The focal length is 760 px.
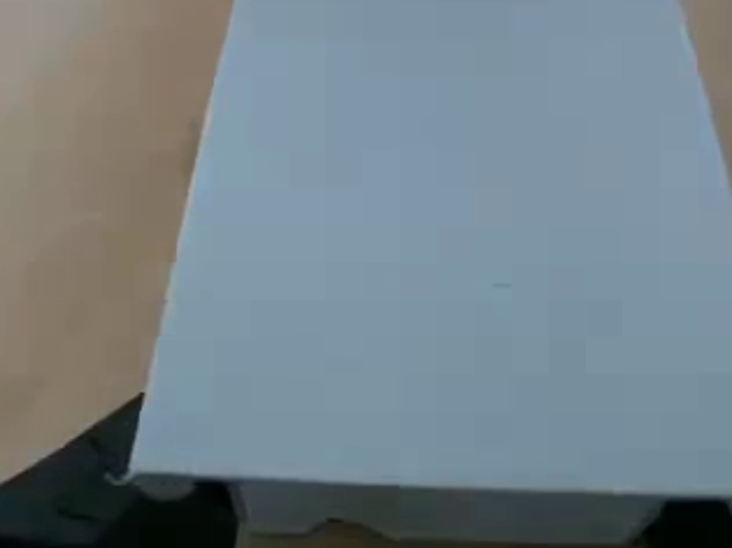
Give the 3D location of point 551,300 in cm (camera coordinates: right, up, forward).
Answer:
(1.8, -0.3, 7.3)

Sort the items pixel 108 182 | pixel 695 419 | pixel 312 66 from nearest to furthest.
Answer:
1. pixel 695 419
2. pixel 312 66
3. pixel 108 182

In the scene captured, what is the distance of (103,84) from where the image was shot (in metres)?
0.14

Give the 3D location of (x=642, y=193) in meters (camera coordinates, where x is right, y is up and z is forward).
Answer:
(0.030, 0.009, 0.080)

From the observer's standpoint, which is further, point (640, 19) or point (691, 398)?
point (640, 19)

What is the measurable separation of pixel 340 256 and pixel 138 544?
0.03 meters

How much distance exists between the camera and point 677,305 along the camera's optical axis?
0.07 m

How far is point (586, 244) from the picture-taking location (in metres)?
0.08

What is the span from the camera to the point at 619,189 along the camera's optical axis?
0.08 meters

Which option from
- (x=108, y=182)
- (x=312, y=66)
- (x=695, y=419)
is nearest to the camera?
(x=695, y=419)

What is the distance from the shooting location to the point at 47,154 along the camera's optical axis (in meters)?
0.14

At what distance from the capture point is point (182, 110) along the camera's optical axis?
0.453 ft

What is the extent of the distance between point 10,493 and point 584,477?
48mm

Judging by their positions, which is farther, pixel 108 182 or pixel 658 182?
pixel 108 182

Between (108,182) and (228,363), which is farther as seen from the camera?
(108,182)

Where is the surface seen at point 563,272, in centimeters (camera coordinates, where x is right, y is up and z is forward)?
(2.0, 0.0, 7.5)

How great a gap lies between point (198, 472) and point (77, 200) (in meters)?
0.08

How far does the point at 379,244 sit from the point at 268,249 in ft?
0.04

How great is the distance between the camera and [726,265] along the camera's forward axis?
7.6 centimetres

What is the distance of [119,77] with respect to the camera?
14.2 centimetres

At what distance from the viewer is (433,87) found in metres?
0.09

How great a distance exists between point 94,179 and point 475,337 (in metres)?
0.09

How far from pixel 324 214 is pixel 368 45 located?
26 millimetres
